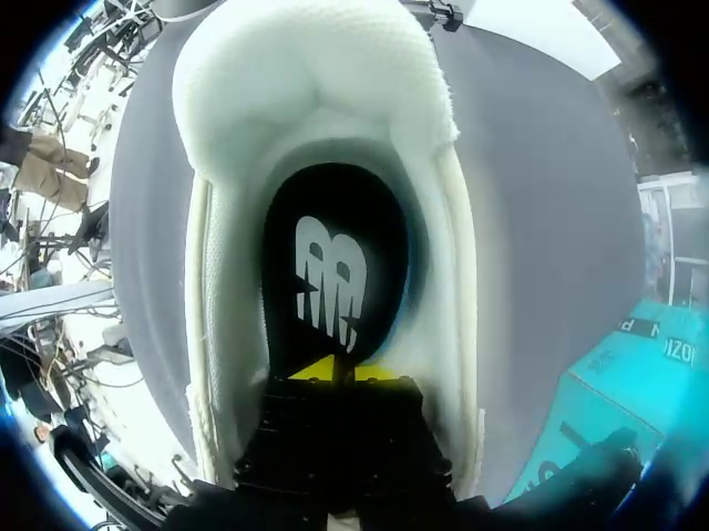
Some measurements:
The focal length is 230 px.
Quick check: how far is the spot at (492, 152) from the spot at (491, 220) in millimeters? about 50 mm
In this image, is the spot at (492, 152) over 60 mm away from the camera? yes
What depth does the camera see the spot at (483, 311) at in millimeters? about 130 mm
